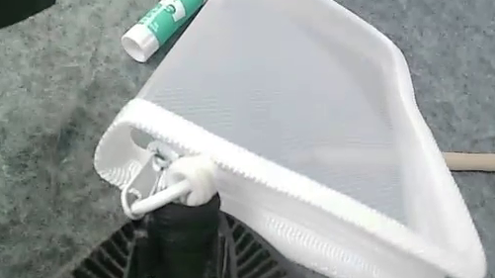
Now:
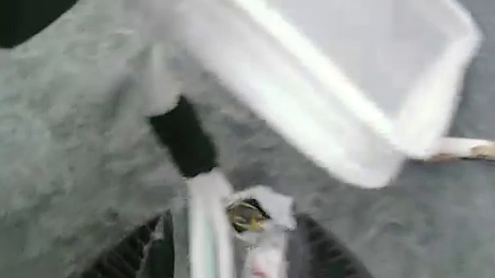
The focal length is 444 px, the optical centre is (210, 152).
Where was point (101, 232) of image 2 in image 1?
[60, 256]
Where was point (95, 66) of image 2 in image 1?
[49, 99]
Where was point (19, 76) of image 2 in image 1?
out of view
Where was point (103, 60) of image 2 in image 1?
[57, 94]
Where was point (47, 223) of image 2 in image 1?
[4, 252]
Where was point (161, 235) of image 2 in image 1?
on the gripper
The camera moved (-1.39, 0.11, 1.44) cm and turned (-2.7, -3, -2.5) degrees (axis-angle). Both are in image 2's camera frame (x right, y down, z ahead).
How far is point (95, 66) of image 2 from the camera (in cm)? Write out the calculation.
Same point in image 1: (49, 99)
Lens distortion: small
Without the rotation = (49, 99) rotated by (2.7, 3, 2.5) degrees = (77, 72)
Parallax in x = 77 − 95 = -18 px
Pixels from centre = 77 − 210 = -133 px
Depth = (focal length × move right − pixels from centre × move ahead) / parallax = (444 × (-1.39) − (-133) × 1.44) / (-18) = (-617.16 − (-191.52)) / (-18) = -425.64 / (-18) = 23.6 cm
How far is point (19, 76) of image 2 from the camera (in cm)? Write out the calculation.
Same point in image 1: out of view, so can't triangulate
Depth ≈ 23.9 cm
